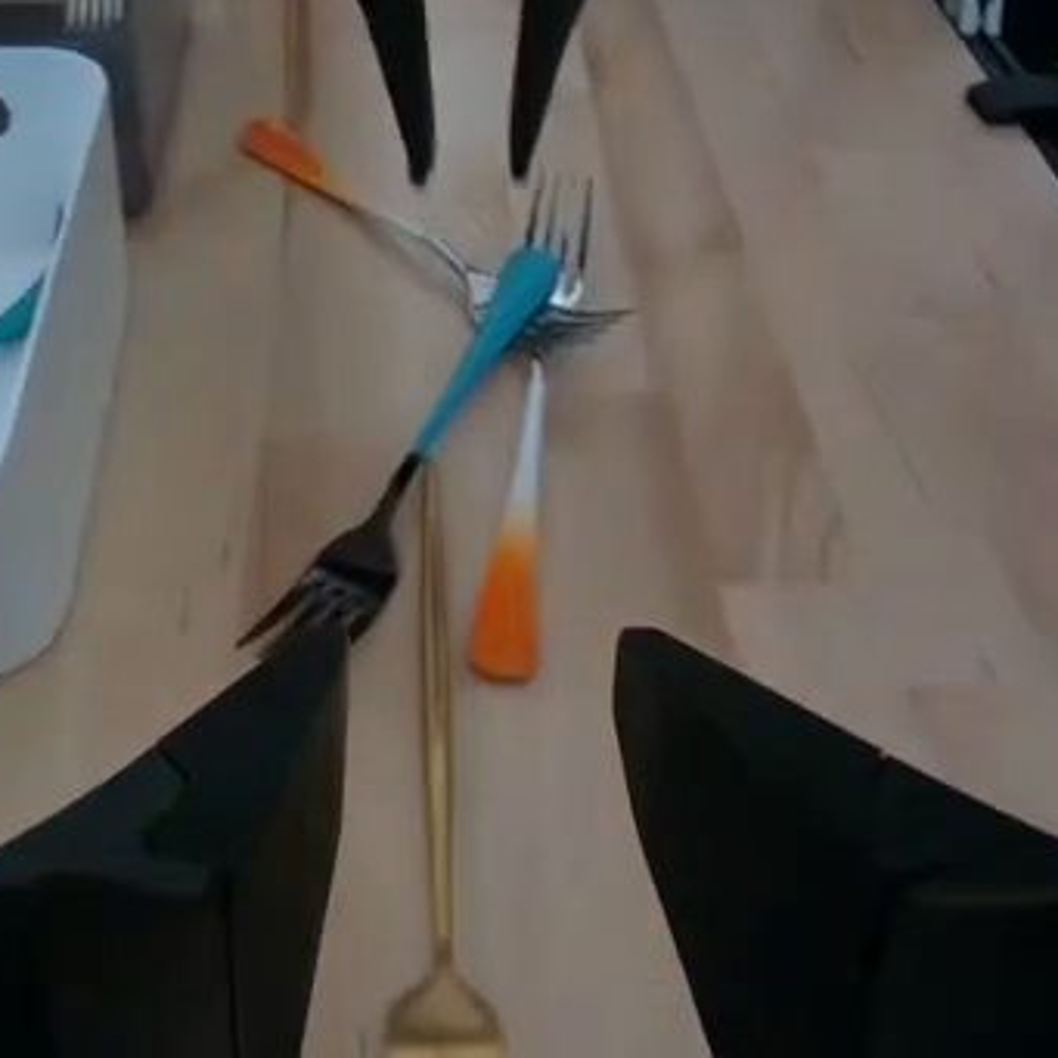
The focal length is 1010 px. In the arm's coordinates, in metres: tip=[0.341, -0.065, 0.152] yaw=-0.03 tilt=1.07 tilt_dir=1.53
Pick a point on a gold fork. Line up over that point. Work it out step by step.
Gold fork: at (439, 1016)
Going straight down, the gripper lands at: (437, 1053)
Gap right in the picture ~ 0.001 m
Gap up in the picture ~ 0.008 m
Picture right, in the arm's axes = (cos(yaw), sin(yaw)) = (cos(-0.03), sin(-0.03)) = (1.000, -0.030)
Picture up, in the arm's axes = (-sin(yaw), cos(yaw)) = (0.030, 1.000)
Move = gap right * picture right + gap up * picture up = 0.001 * (1.000, -0.030) + 0.008 * (0.030, 1.000) = (0.001, 0.008) m
Target = tip + move = (0.341, -0.065) + (0.001, 0.008) = (0.342, -0.057) m
Distance to move = sqrt(0.001**2 + 0.008**2) = 0.008 m
Lined up to begin with (within 0.02 m)? 0.008 < 0.02, so yes
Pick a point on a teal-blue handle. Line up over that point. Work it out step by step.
Teal-blue handle: at (529, 277)
Going straight down, the gripper lands at: (437, 1053)
Gap right in the picture ~ 0.036 m
Gap up in the picture ~ 0.247 m
Picture right, in the arm's axes = (cos(yaw), sin(yaw)) = (cos(-0.03), sin(-0.03)) = (1.000, -0.030)
Picture up, in the arm's axes = (-sin(yaw), cos(yaw)) = (0.030, 1.000)
Move = gap right * picture right + gap up * picture up = 0.036 * (1.000, -0.030) + 0.247 * (0.030, 1.000) = (0.043, 0.246) m
Target = tip + move = (0.341, -0.065) + (0.043, 0.246) = (0.384, 0.181) m
Distance to move = sqrt(0.043**2 + 0.246**2) = 0.250 m
Lined up to begin with (within 0.02 m)? 0.250 >= 0.02, so no
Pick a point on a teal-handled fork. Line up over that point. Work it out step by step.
Teal-handled fork: at (342, 591)
Going straight down, the gripper lands at: (437, 1053)
Gap right in the picture ~ -0.027 m
Gap up in the picture ~ 0.121 m
Picture right, in the arm's axes = (cos(yaw), sin(yaw)) = (cos(-0.03), sin(-0.03)) = (1.000, -0.030)
Picture up, in the arm's axes = (-sin(yaw), cos(yaw)) = (0.030, 1.000)
Move = gap right * picture right + gap up * picture up = -0.027 * (1.000, -0.030) + 0.121 * (0.030, 1.000) = (-0.023, 0.122) m
Target = tip + move = (0.341, -0.065) + (-0.023, 0.122) = (0.318, 0.057) m
Distance to move = sqrt((-0.023)**2 + 0.122**2) = 0.124 m
Lined up to begin with (within 0.02 m)? 0.124 >= 0.02, so no
